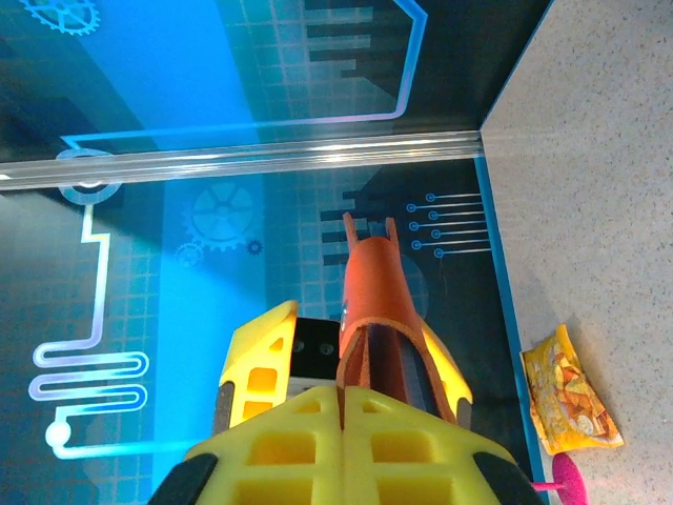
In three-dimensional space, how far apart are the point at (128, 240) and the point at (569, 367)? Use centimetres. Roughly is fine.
About 73 cm, straight-line.
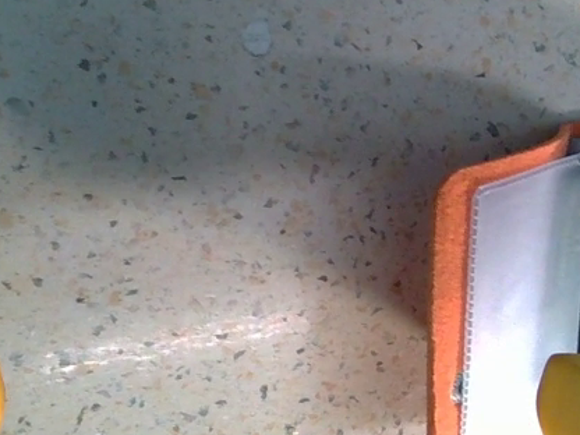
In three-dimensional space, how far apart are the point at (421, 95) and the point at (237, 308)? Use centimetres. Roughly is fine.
About 7 cm, straight-line.
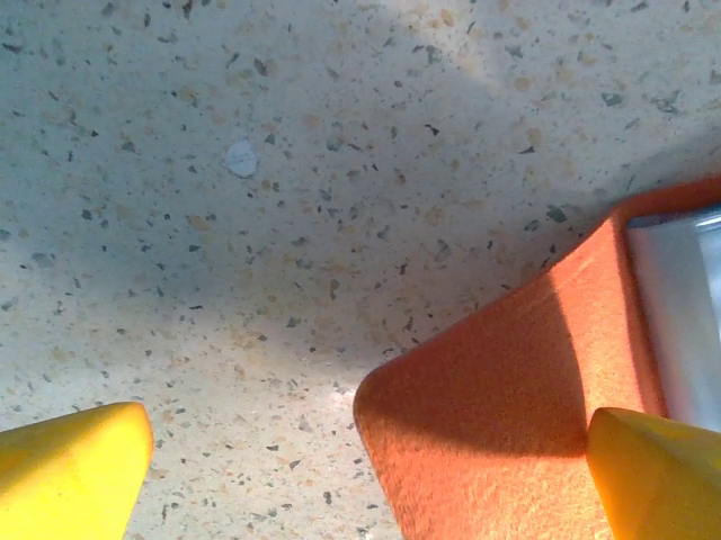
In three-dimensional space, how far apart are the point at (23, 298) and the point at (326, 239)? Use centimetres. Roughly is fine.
About 8 cm, straight-line.
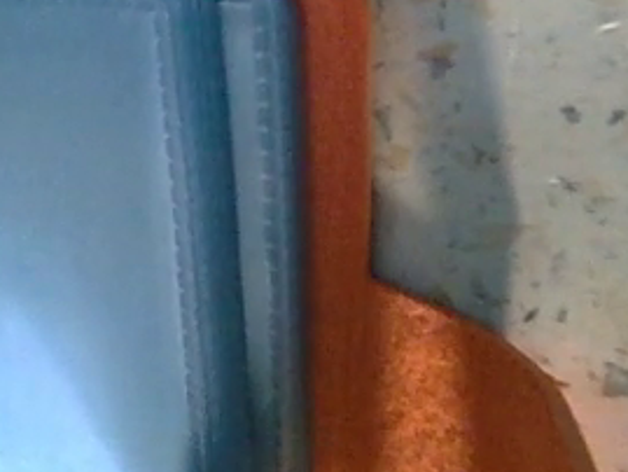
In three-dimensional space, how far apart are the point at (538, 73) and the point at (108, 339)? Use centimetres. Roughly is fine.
About 5 cm, straight-line.
